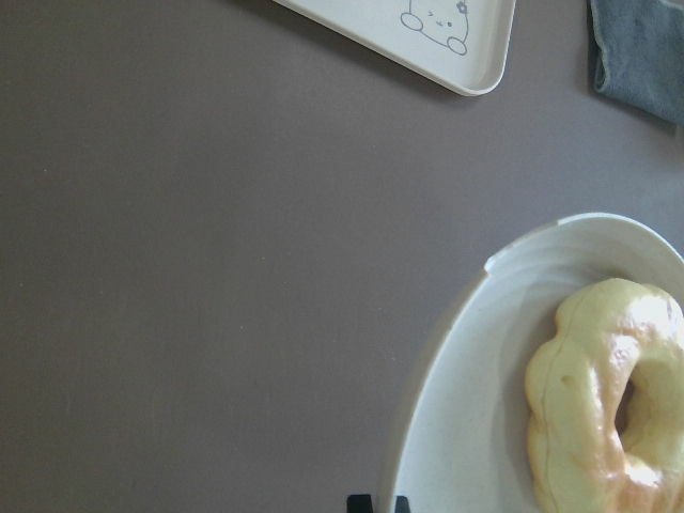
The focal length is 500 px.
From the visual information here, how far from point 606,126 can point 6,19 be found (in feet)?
1.47

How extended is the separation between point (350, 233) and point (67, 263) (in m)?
0.16

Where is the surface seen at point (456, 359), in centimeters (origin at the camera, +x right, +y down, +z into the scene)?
(4.0, 3.5, 17.4)

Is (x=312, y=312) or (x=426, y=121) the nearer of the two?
(x=312, y=312)

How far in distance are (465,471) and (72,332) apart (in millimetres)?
203

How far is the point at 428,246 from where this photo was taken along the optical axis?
13.79 inches

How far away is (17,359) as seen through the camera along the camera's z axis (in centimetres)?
24.5

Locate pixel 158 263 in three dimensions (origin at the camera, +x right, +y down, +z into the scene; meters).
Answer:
(-0.102, 0.002, 0.276)

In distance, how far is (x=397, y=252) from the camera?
339 millimetres

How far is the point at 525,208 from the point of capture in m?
0.39

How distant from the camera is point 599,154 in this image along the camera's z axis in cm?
43.3

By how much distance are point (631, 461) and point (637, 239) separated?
8.4 cm

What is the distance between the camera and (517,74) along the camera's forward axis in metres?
0.40

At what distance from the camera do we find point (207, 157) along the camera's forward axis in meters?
0.29

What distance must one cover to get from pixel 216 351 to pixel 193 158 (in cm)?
11.2

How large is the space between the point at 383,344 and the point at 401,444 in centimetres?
17.0

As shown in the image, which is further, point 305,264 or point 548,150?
point 548,150

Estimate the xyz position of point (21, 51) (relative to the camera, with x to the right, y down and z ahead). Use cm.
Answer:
(-16.7, -10.9, 25.8)

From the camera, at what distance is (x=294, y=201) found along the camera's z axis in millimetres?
312

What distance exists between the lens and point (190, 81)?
293mm

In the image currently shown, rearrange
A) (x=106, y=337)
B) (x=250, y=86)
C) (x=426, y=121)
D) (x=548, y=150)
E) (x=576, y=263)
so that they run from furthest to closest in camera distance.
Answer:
(x=548, y=150) → (x=426, y=121) → (x=250, y=86) → (x=106, y=337) → (x=576, y=263)

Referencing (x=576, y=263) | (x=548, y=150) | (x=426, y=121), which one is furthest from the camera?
(x=548, y=150)

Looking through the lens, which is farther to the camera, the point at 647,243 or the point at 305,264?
the point at 305,264
